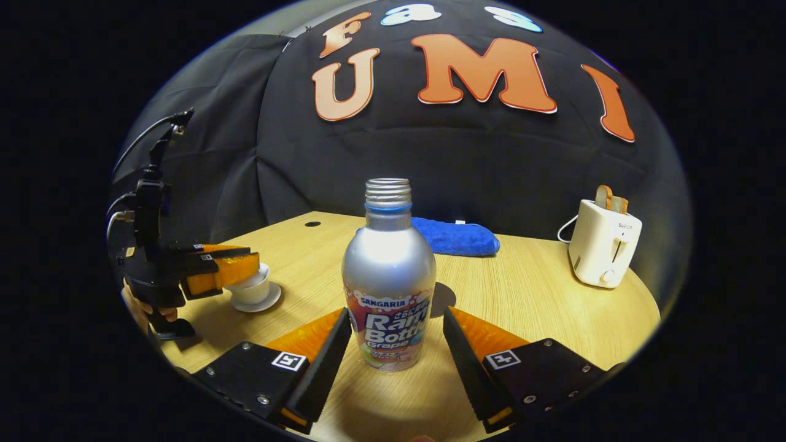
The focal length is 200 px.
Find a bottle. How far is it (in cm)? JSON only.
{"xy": [389, 267], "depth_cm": 9.4}
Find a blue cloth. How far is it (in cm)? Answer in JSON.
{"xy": [462, 240], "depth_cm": 39.2}
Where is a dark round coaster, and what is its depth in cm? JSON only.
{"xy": [443, 299], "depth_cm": 24.5}
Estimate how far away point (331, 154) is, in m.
0.565
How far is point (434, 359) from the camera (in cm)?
14.8
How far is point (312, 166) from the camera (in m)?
0.616
